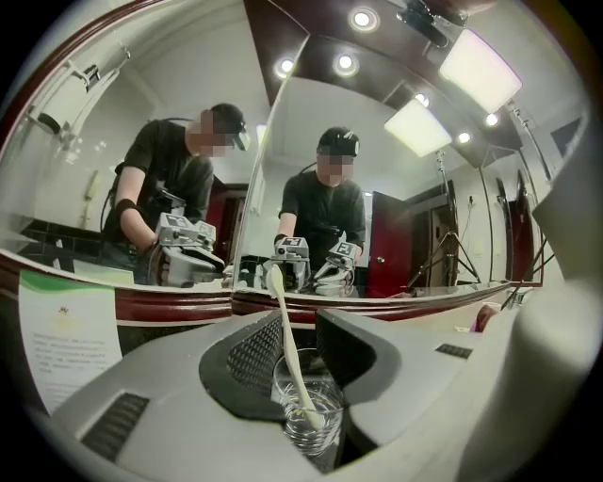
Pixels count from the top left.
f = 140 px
Please compute the straight-line distance between the surface at (311, 313) and the toothbrush at pixel (287, 343). Roughly is fine. 6 centimetres
What's the depth of the toothbrush at pixel (287, 343) in this frame? Roughly is fine. 12 centimetres
What is the direct line distance between the surface at (197, 290) and the surface at (379, 285)? Roughly is fine. 190 centimetres
Looking at this photo, what's the depth of the surface at (311, 313)? Roughly is fine. 17 centimetres
From where the camera stands, is the surface at (352, 322) or the surface at (285, 124) closer? the surface at (352, 322)
I'd like the distance from the camera to the surface at (217, 300). Roughly is fine. 15 centimetres
what depth is the surface at (379, 285) at
Roughly is fine. 157 centimetres
